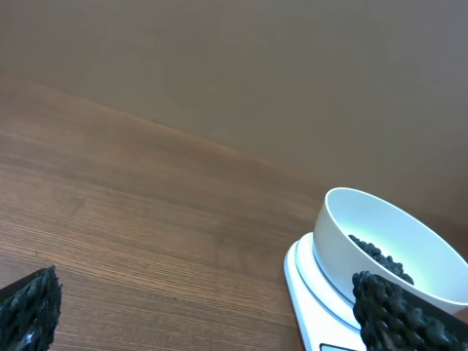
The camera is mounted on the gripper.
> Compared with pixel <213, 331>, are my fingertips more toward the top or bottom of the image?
top
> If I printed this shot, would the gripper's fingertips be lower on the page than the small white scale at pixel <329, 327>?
no
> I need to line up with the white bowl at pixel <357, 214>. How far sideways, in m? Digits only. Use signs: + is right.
+0.182
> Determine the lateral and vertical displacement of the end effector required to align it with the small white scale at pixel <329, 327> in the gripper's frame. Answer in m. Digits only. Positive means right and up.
[+0.109, -0.187]
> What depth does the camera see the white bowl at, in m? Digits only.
0.403
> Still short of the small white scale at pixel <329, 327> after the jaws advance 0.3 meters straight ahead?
no
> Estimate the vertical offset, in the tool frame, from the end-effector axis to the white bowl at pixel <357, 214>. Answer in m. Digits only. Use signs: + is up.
-0.149
